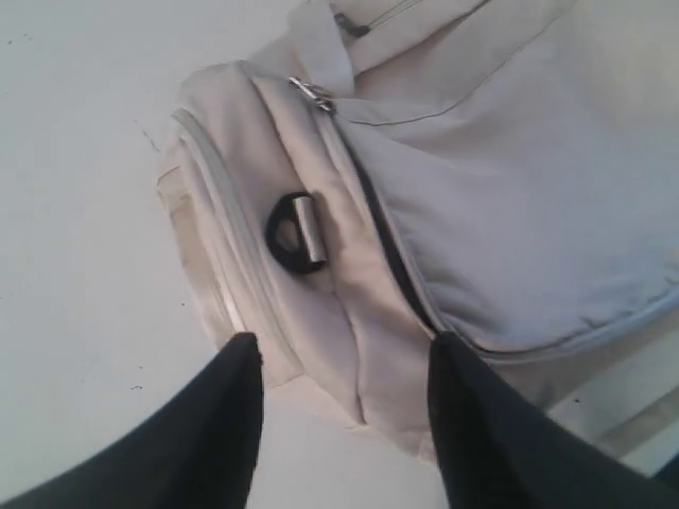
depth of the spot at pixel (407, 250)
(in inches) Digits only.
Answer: 10.8
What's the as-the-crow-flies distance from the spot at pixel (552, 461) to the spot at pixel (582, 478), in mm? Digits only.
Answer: 6
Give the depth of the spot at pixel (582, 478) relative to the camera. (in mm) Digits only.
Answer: 66
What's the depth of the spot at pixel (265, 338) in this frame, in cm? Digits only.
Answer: 29.3
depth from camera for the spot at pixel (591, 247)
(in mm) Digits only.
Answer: 341
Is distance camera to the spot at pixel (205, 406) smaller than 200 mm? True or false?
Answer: True
